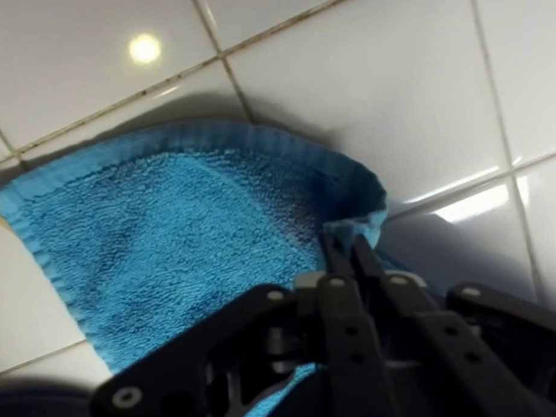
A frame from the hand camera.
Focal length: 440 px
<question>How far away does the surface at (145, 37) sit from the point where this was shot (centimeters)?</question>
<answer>roughly 20 cm</answer>
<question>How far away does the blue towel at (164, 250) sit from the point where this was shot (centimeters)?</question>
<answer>roughly 23 cm</answer>
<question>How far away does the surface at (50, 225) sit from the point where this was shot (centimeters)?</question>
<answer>roughly 22 cm</answer>
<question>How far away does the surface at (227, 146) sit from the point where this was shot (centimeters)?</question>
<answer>roughly 20 cm</answer>
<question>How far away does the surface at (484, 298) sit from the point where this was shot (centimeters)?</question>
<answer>roughly 12 cm</answer>
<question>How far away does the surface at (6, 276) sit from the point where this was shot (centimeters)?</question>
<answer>roughly 24 cm</answer>
